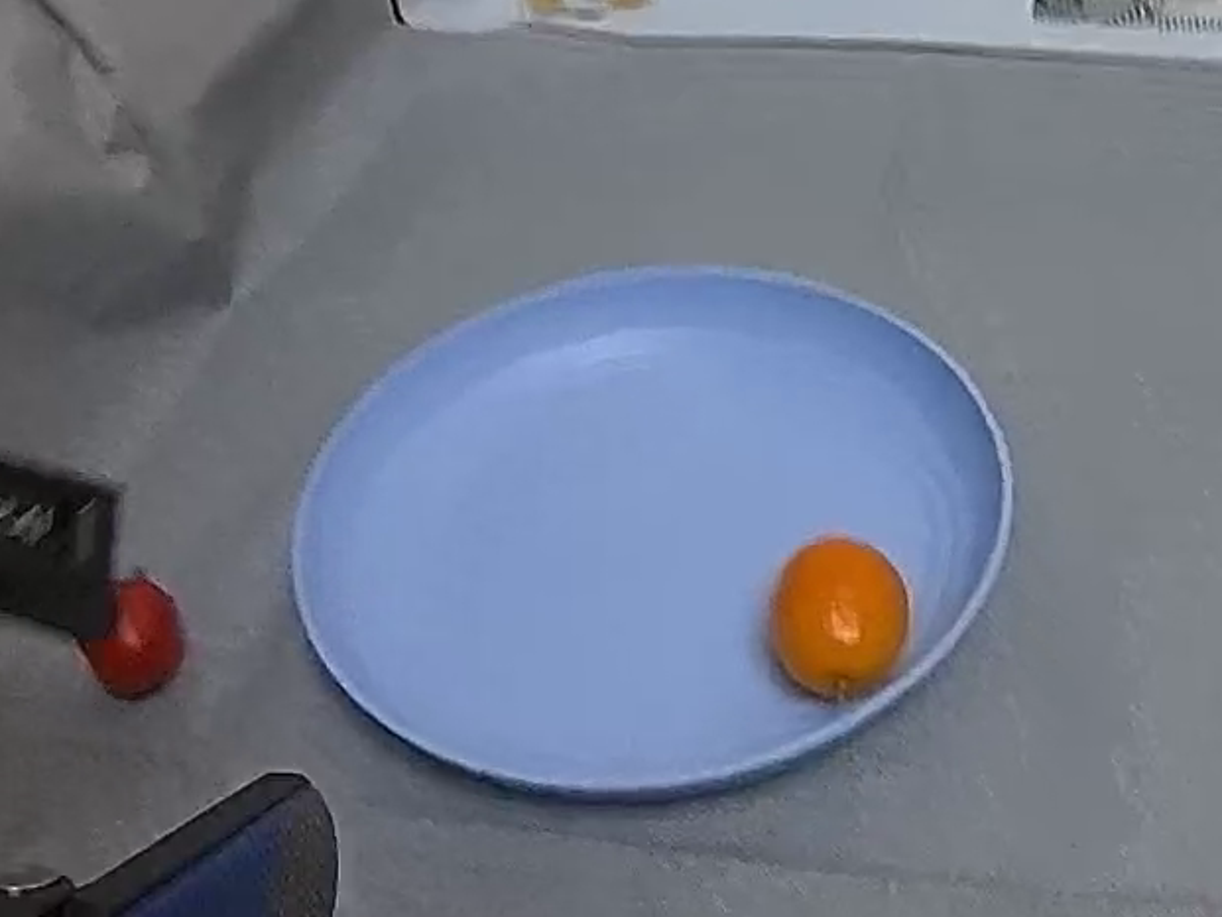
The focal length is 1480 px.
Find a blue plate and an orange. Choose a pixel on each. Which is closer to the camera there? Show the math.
Blue plate: pixel (549, 526), depth ≈ 40.9 cm
Orange: pixel (845, 616), depth ≈ 35.1 cm
Depths: 35.1 < 40.9
Answer: orange
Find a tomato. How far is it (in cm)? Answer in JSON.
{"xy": [122, 677], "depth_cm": 36.9}
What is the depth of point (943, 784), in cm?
34.3
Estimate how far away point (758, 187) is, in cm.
53.9
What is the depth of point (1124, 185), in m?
0.521
